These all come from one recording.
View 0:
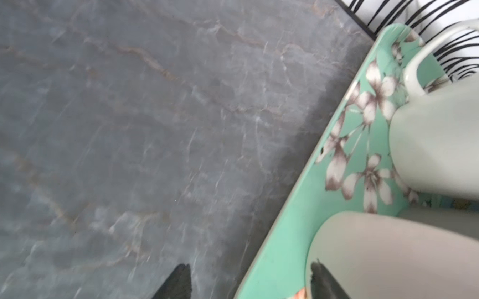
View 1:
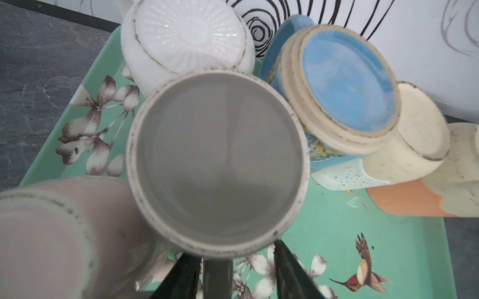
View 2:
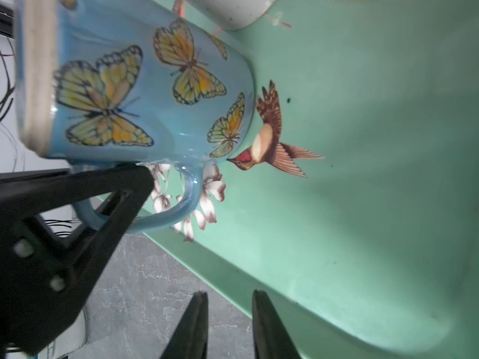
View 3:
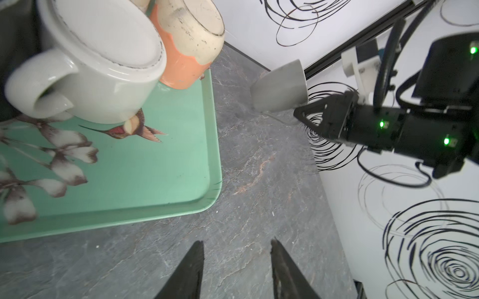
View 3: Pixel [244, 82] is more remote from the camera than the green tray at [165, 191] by 21.5 cm.
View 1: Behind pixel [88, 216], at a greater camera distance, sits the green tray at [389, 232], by 15.1 cm.
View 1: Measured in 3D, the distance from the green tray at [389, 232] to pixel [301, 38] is 25.1 cm.
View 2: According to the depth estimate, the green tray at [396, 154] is 10.4 cm from the camera.
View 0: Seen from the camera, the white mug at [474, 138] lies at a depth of 13.8 cm.
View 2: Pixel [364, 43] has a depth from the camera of 11.2 cm.
